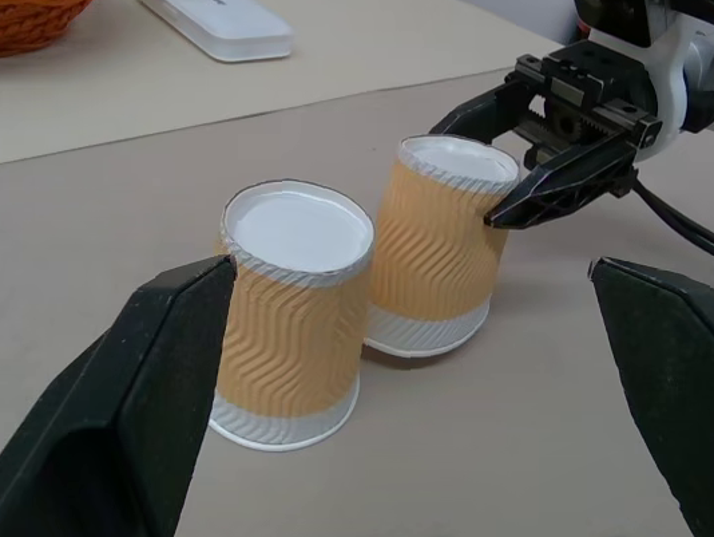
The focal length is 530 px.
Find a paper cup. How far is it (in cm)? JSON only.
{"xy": [297, 240], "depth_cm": 18.0}
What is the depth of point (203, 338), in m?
0.085
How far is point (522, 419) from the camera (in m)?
0.235
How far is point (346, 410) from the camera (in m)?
0.221
